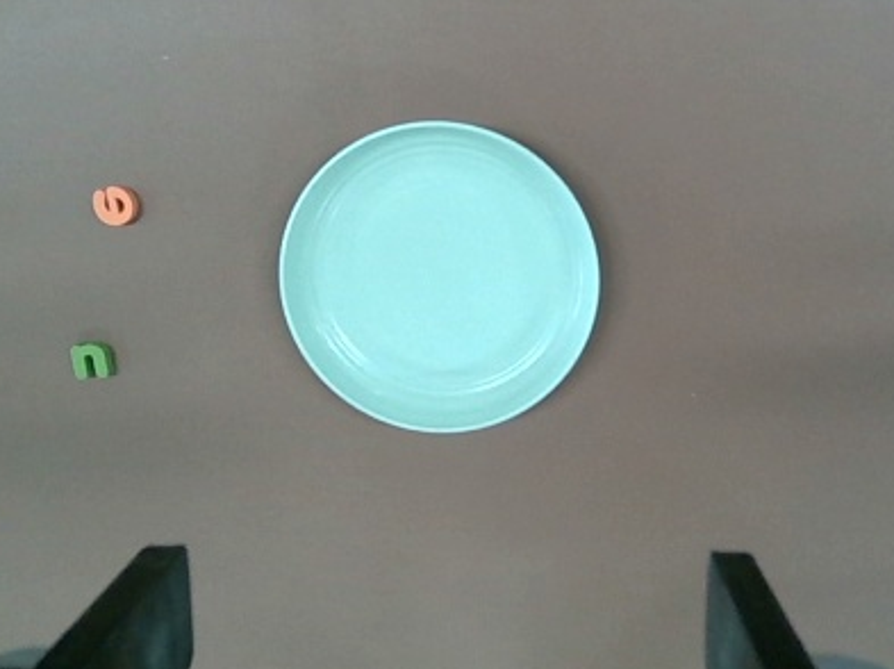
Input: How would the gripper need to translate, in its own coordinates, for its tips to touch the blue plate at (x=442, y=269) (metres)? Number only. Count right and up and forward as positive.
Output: -0.032, 0.002, 0.401
